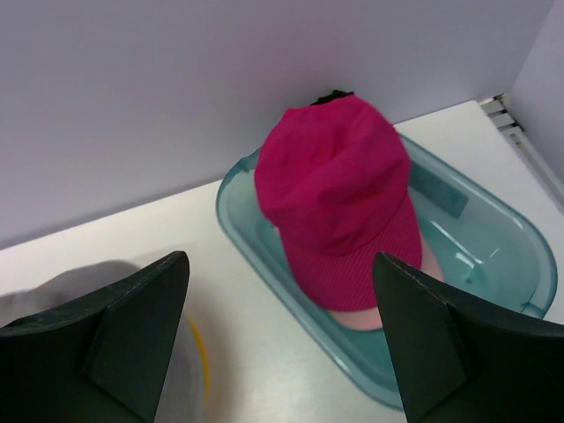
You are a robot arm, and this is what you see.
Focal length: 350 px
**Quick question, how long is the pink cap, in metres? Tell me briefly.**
Measured end to end, the pink cap is approximately 0.248m.

